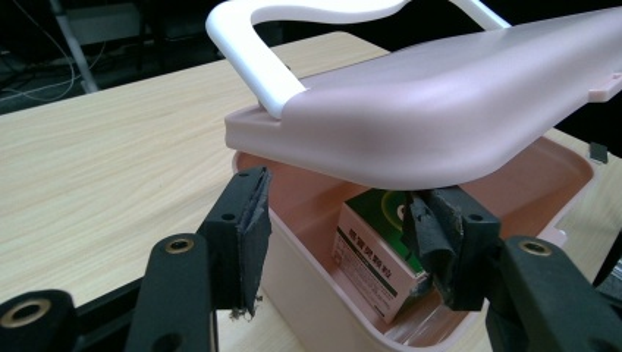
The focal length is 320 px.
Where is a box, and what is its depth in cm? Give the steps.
Pixel: (380, 267)
Endpoints: (359, 196), (395, 315)
Span in the image = √((395 - 359)² + (315 - 196)²) = 124 px
True span ≈ 9.2 cm
Depth = focal length · true span / span in the image = 320 · 9.2 / 124 = 23.7 cm
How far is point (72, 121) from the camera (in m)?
0.418
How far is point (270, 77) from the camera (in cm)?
13.3
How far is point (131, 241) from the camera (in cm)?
29.3
